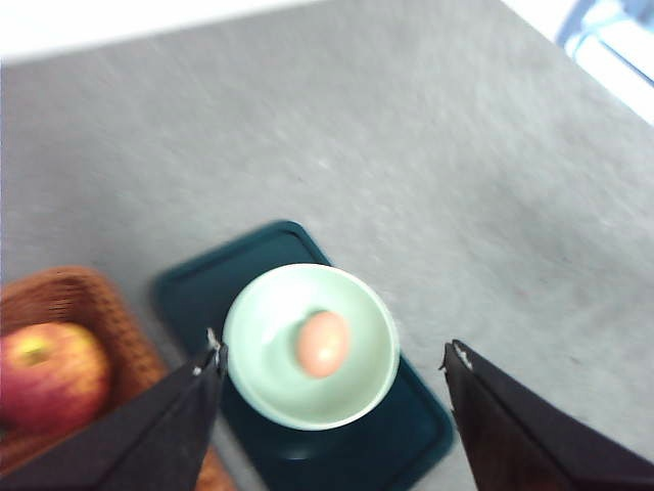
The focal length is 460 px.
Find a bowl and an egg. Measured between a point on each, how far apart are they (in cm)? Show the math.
Bowl: pixel (267, 353), depth ≈ 41.0 cm
Egg: pixel (324, 343), depth ≈ 40.3 cm
Gap across the image ≈ 5.2 cm
Depth gap = 41.0 - 40.3 = 0.7 cm
Straight-line distance = sqrt(gap across the image^2 + depth gap^2) = sqrt(5.2^2 + 0.7^2) = 5.2 cm
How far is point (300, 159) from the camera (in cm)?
55.4
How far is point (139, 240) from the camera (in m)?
0.448
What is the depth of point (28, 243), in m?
0.420
